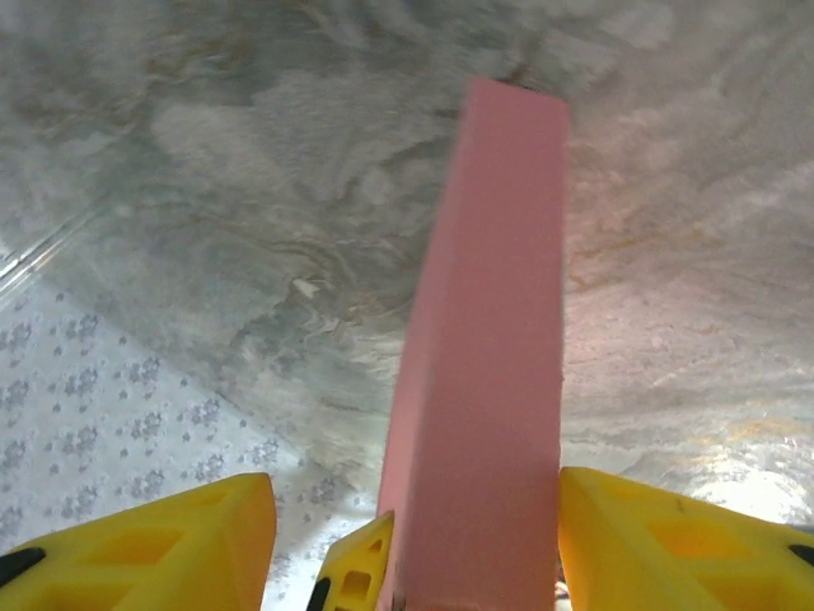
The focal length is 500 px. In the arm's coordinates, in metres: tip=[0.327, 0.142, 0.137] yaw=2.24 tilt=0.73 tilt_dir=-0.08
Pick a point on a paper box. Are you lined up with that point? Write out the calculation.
Paper box: pixel (490, 344)
Going straight down, the gripper lands at: (614, 142)
Error right in the picture ≈ -0.001 m
Error up in the picture ≈ 0.011 m, after correcting for the viewing angle (in raw pixels, the point is below the landing spot)
Picture right, in the arm's axes = (cos(yaw), sin(yaw)) = (cos(2.24), sin(2.24)) = (-0.620, 0.784)
Picture up, in the arm's axes = (-sin(yaw), cos(yaw)) = (-0.784, -0.620)
Move = error right × picture right + error up × picture up = -0.001 × (-0.620, 0.784) + 0.011 × (-0.784, -0.620) = (-0.008, -0.008) m
Goal = tip + move = (0.327, 0.142) + (-0.008, -0.008) = (0.319, 0.134) m
Distance to move = √((-0.008)² + (-0.008)²) = 0.011 m
Lined up (within 0.02 m)? 0.011 < 0.02, so yes
